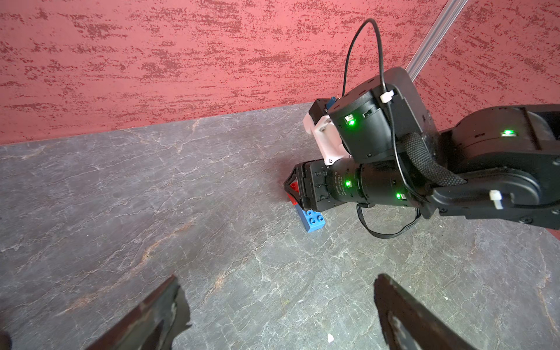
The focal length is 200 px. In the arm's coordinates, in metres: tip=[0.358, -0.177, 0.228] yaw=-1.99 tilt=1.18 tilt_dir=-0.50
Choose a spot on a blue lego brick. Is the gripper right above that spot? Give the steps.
Blue lego brick: pixel (312, 218)
Where the gripper would land: (249, 327)
Error right in the picture ≈ 0.096 m
Error up in the picture ≈ 0.145 m
Picture right, in the arm's axes = (cos(yaw), sin(yaw)) = (cos(-1.99), sin(-1.99)) = (-0.407, -0.913)
Picture up, in the arm's axes = (-sin(yaw), cos(yaw)) = (0.913, -0.407)
Move = error right × picture right + error up × picture up = 0.096 × (-0.407, -0.913) + 0.145 × (0.913, -0.407) = (0.093, -0.147) m
Target = tip + move = (0.358, -0.177) + (0.093, -0.147) = (0.451, -0.324) m
Length of the move = √(0.093² + (-0.147)²) = 0.174 m
Lined up (within 0.02 m)? 0.174 ≥ 0.02, so no
